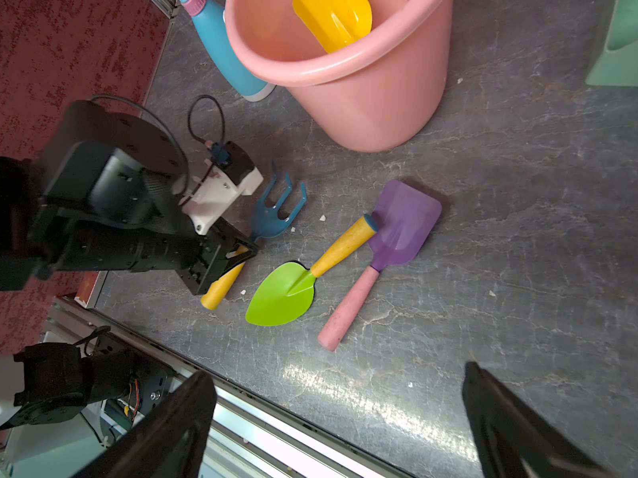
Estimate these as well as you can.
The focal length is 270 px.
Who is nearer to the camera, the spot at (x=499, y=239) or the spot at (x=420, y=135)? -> the spot at (x=499, y=239)
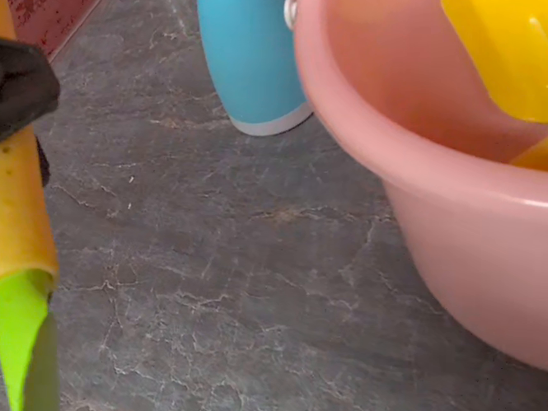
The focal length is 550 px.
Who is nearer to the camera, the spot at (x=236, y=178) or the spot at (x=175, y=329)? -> the spot at (x=175, y=329)
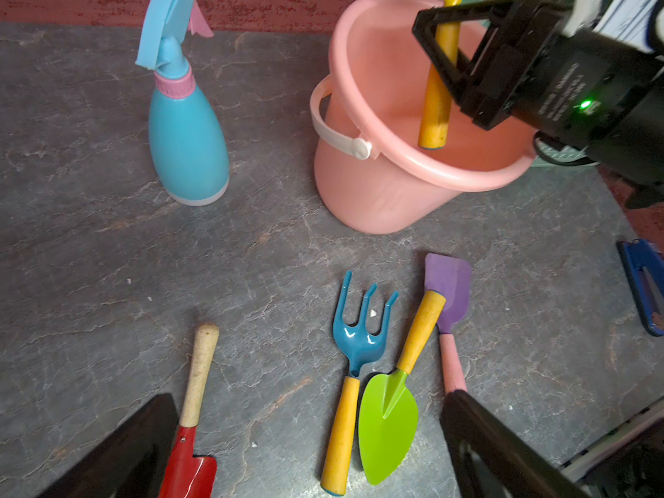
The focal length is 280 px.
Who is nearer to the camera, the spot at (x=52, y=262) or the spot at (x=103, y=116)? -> the spot at (x=52, y=262)
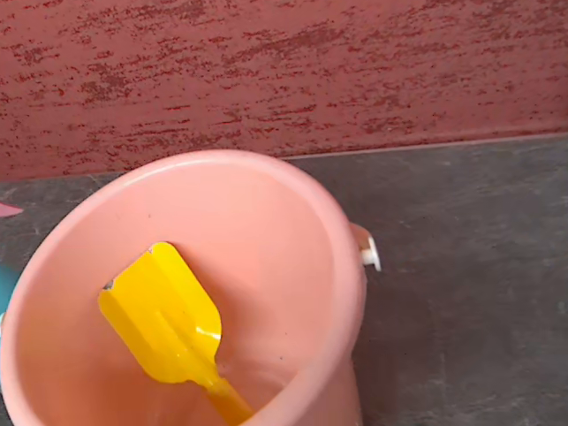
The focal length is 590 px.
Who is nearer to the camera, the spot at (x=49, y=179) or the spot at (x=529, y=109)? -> the spot at (x=529, y=109)
